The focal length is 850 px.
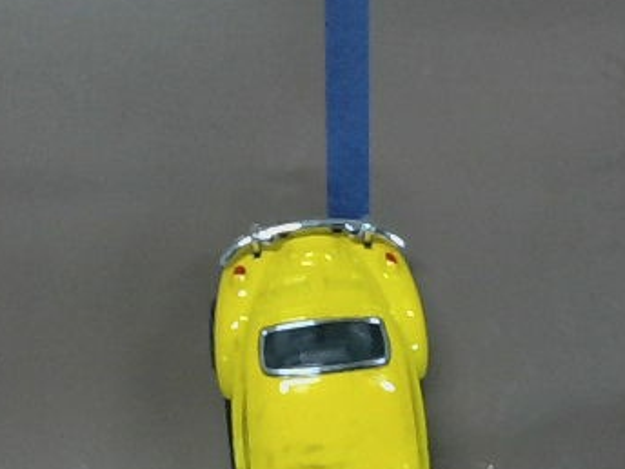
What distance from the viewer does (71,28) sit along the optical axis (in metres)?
0.192

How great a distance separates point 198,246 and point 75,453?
0.059m

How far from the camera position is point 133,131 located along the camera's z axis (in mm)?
195

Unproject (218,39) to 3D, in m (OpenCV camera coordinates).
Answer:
(-0.021, -0.044, 0.193)

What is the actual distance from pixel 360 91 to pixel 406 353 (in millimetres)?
62

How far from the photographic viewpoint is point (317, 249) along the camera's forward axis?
0.181 meters

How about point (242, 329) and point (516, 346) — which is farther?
point (516, 346)

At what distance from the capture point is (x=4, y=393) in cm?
20.0

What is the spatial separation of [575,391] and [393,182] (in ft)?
0.225

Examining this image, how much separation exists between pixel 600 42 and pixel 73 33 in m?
0.120

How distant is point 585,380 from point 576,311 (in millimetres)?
18

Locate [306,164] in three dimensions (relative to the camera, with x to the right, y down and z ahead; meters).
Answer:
(-0.001, -0.016, 0.197)

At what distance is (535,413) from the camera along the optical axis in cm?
20.5

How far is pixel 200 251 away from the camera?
0.198 m

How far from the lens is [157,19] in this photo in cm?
19.2

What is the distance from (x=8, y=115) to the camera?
19.3 centimetres

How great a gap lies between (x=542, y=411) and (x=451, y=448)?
0.024 metres

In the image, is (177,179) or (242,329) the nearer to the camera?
(242,329)

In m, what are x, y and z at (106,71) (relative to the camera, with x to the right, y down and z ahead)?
(-0.046, -0.037, 0.193)

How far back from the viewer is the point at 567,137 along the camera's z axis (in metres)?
0.198
